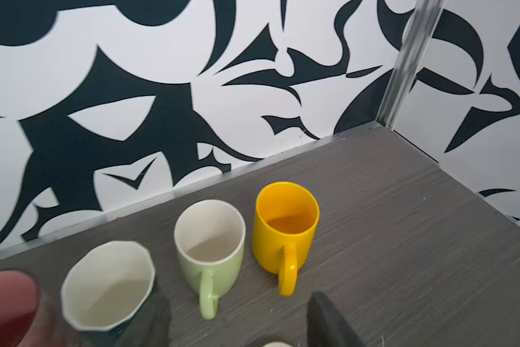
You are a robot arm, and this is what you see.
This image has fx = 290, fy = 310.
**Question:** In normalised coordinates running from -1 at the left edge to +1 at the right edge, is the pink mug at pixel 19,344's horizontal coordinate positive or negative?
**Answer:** negative

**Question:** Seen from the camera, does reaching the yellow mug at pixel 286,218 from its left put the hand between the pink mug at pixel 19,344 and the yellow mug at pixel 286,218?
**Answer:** yes

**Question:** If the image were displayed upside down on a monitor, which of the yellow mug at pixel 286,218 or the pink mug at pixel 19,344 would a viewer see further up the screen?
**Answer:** the pink mug

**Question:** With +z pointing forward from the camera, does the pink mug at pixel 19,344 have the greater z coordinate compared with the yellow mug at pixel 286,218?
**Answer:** no

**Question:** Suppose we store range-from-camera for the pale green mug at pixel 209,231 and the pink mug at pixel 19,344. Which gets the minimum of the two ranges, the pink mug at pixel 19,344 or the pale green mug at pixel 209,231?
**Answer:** the pink mug

